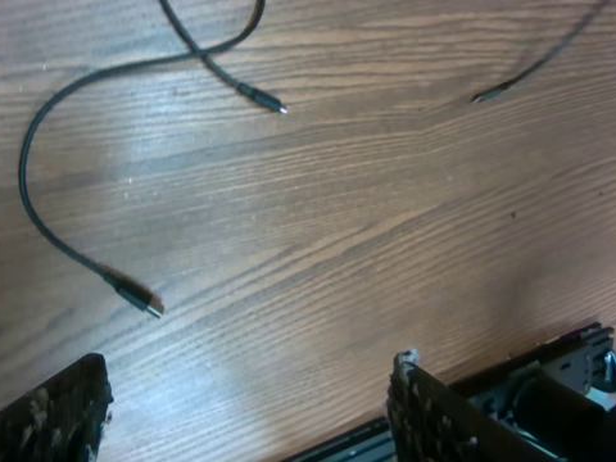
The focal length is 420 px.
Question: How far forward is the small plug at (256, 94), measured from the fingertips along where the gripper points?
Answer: 25.2 cm

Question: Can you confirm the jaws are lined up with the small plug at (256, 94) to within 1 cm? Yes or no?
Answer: no

